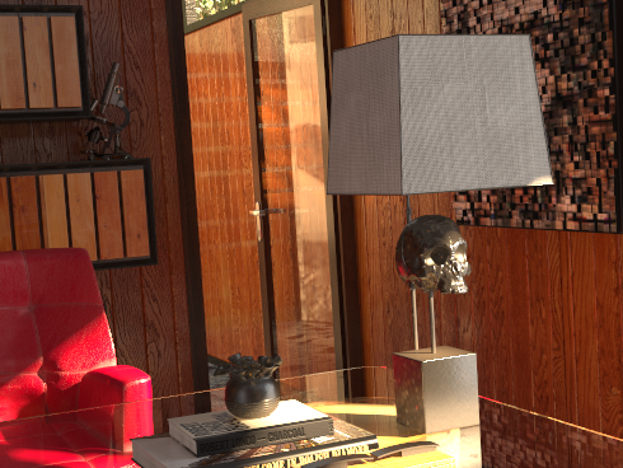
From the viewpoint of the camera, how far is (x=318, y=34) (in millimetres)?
4810

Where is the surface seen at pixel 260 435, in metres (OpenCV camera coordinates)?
(-0.09, 0.35, 1.95)

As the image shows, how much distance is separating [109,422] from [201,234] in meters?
4.37

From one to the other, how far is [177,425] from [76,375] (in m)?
1.17

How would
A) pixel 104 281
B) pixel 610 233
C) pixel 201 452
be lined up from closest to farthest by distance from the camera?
pixel 201 452 → pixel 610 233 → pixel 104 281

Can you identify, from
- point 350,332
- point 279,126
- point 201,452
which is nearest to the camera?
point 201,452

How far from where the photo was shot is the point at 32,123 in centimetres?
427

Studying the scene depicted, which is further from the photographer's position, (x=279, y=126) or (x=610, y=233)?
(x=279, y=126)

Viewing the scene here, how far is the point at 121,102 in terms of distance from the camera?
4175 millimetres

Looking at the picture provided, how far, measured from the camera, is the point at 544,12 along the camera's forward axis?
3292 mm

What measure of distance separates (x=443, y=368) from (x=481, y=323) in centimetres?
182

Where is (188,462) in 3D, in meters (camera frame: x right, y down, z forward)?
(-0.20, 0.38, 1.89)

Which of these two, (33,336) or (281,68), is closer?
(33,336)

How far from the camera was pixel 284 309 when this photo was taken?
207 inches

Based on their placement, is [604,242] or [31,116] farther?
[31,116]

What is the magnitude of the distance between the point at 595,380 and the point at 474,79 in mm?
1618

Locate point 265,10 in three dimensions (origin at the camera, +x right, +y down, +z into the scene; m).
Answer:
(-0.21, -1.01, 5.15)

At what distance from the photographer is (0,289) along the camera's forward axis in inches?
127

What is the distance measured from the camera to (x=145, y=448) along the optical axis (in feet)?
6.58

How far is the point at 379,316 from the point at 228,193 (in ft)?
6.09

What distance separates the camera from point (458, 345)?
13.3 ft

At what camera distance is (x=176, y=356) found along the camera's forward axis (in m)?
4.52

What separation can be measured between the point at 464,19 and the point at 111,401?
5.71 ft
